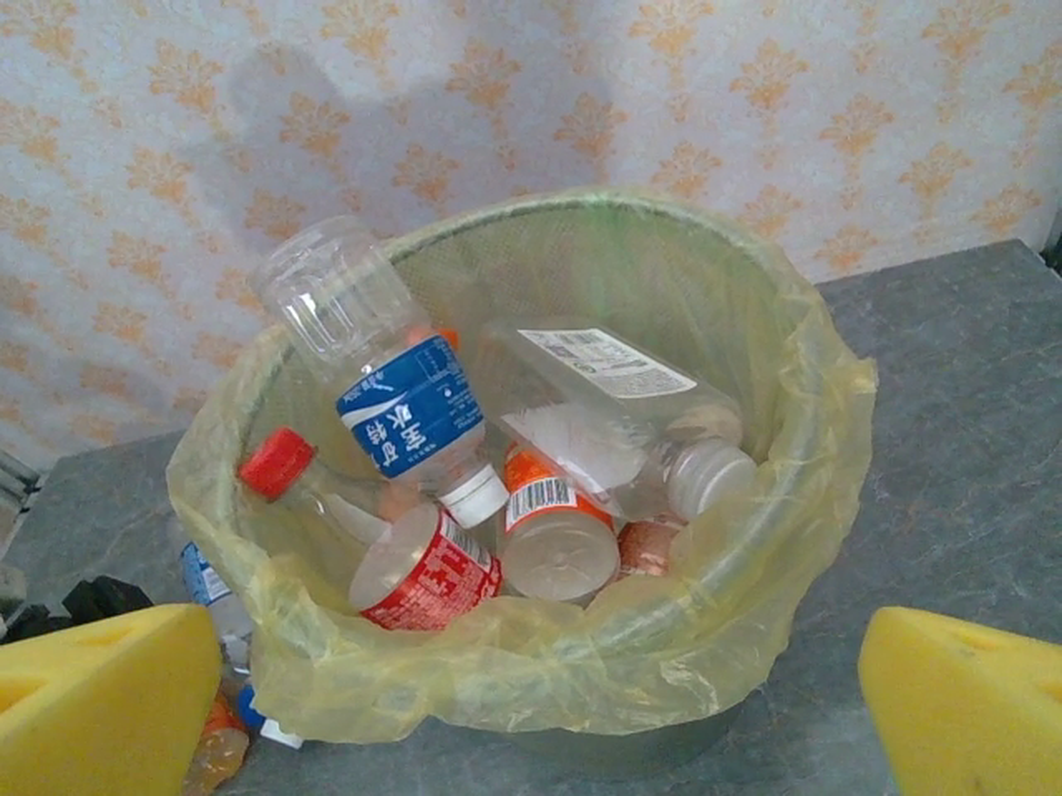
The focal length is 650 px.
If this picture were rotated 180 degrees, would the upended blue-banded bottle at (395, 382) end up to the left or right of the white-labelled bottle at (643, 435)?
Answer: right
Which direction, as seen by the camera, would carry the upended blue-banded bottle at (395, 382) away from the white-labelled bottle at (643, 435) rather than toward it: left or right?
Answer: left
